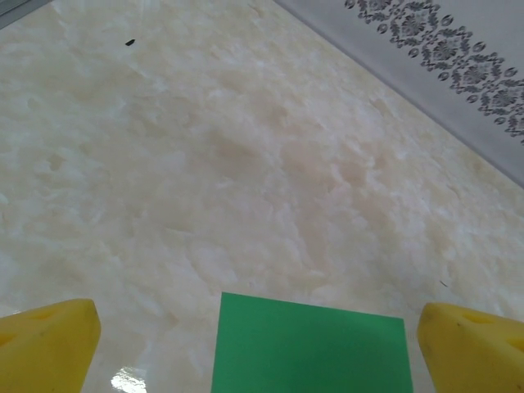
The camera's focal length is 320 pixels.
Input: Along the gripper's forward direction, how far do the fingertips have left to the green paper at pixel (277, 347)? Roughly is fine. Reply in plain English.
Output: The approach depth from the fingertips to the green paper is about 4 in.
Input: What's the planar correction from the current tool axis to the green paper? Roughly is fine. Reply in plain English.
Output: Relative to where the gripper currently aims, the green paper lies 1 in right and 6 in down.
